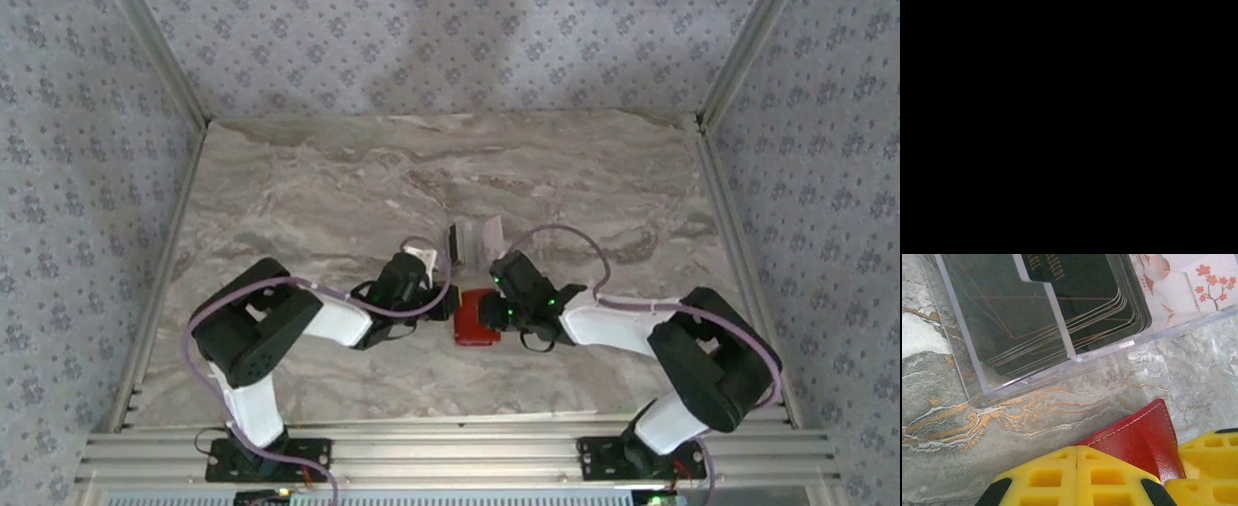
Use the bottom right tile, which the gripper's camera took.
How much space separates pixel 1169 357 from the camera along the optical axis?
183 millimetres

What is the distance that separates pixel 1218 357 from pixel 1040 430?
263 millimetres

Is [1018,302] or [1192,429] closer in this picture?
[1018,302]

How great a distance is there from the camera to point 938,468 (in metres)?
0.070

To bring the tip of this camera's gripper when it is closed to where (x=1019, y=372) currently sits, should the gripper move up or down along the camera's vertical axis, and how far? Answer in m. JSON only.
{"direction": "up", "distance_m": 0.038}

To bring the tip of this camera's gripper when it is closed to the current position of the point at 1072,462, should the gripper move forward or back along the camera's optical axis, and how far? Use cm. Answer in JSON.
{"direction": "back", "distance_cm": 2.0}

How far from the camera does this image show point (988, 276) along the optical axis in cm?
6.9

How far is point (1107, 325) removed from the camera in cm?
6.3

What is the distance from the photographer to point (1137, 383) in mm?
146

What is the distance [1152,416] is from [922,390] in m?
0.120

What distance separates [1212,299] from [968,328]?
0.370ft

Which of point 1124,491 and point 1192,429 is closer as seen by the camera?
point 1124,491

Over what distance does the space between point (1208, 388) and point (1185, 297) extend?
0.156 metres

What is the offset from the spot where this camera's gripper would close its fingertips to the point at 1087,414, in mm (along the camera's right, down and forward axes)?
(7, -16, 21)

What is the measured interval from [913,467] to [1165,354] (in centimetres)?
18.2

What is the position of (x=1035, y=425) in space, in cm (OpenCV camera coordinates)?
(-1.7, 2.1, 9.4)

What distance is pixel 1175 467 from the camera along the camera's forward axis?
13.1cm

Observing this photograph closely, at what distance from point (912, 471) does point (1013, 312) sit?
6.1 centimetres

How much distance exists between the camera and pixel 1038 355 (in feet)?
0.219

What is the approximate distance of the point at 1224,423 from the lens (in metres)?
0.225

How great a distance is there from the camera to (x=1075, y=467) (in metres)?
0.070

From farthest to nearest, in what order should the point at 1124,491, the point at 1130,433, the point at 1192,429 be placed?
the point at 1192,429
the point at 1130,433
the point at 1124,491

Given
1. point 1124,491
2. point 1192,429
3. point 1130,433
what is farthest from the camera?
point 1192,429

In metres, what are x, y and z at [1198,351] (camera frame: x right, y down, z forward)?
(0.138, -0.032, 0.225)

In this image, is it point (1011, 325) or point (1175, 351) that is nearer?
point (1011, 325)

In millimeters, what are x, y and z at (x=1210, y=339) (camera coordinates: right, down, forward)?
(172, -51, 255)

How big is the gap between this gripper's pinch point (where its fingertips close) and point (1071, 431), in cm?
1.5
